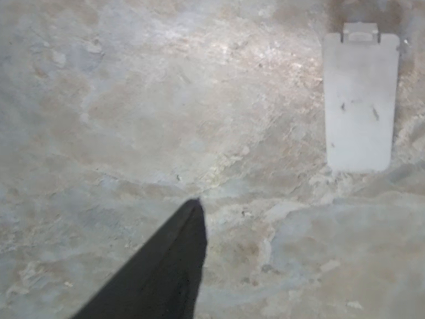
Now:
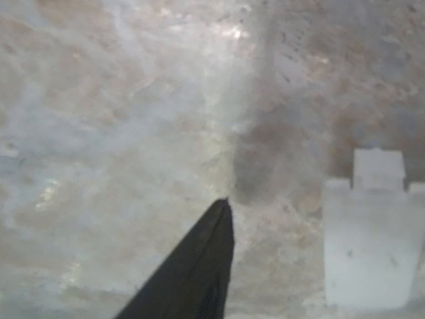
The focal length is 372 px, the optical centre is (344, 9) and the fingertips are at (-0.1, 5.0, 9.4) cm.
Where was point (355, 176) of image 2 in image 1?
[344, 33]
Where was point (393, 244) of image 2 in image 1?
[374, 94]
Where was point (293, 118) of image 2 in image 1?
[301, 1]
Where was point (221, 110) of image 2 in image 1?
out of view
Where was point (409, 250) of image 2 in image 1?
[386, 101]
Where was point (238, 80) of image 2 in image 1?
out of view
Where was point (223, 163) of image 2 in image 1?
[251, 45]
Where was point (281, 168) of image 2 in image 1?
[292, 46]
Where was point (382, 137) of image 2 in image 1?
[362, 13]
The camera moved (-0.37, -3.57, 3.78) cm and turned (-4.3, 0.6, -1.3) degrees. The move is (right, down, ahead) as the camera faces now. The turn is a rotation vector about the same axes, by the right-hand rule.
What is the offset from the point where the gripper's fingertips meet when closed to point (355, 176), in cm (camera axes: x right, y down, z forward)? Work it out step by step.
In image 1: (344, 33)
Lens distortion: small
Corrected for the turn = (344, 33) rotated by (4.3, -0.6, 1.3) degrees = (340, 5)
Parallax in y = 5 - 176 = -171 px
Pixels from centre = 5 - 9 = -4 px
Depth = (focal length × move down - pixels from centre × move ahead) / parallax = (372 × (-3.57) - (-4) × 3.78) / (-171) = (-1328.04 - (-15.12)) / (-171) = -1312.92 / (-171) = 7.7 cm
Right of the camera ≈ 0.2 cm
Down from the camera ≈ 3.2 cm
From the fingertips = (right, down, depth) - fingertips = (0.2, 3.2, 7.7) - (-0.1, 5.0, 9.4) = (0.3, -1.8, -1.7) cm
Between the fingers? no
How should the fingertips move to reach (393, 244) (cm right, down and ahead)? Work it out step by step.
In image 1: (374, 94)
Lens distortion: small
Corrected for the turn = (374, 94) rotated by (4.3, -0.6, 1.3) degrees = (368, 66)
Parallax in y = 66 - 244 = -178 px
Pixels from centre = 66 - 9 = 57 px
Depth = (focal length × move down - pixels from centre × move ahead) / parallax = (372 × (-3.57) - 57 × 3.78) / (-178) = (-1328.04 - 215.46) / (-178) = -1543.5 / (-178) = 8.7 cm
Right of the camera ≈ 1.2 cm
Down from the camera ≈ 5.1 cm
From the fingertips = (right, down, depth) - fingertips = (1.2, 5.1, 8.7) - (-0.1, 5.0, 9.4) = (1.3, 0.1, -0.7) cm
Between the fingers? yes
